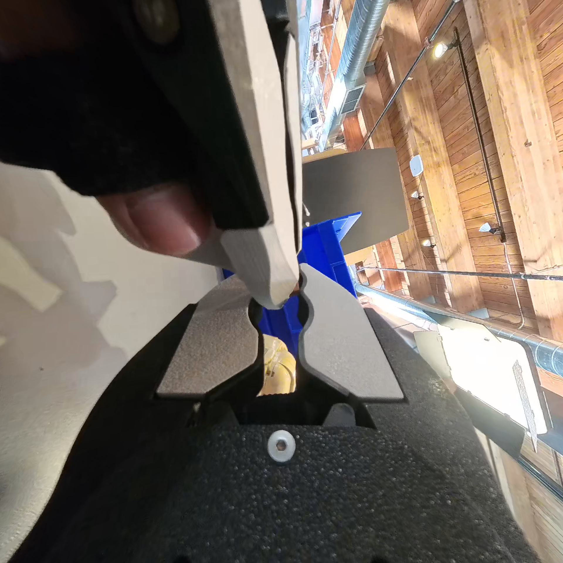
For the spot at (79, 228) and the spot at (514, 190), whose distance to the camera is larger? spot at (514, 190)
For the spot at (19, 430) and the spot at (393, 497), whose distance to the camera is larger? spot at (19, 430)
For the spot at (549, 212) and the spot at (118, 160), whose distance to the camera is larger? spot at (549, 212)
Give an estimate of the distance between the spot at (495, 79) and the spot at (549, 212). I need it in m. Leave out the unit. 1.240
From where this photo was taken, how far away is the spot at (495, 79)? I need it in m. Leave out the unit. 2.027
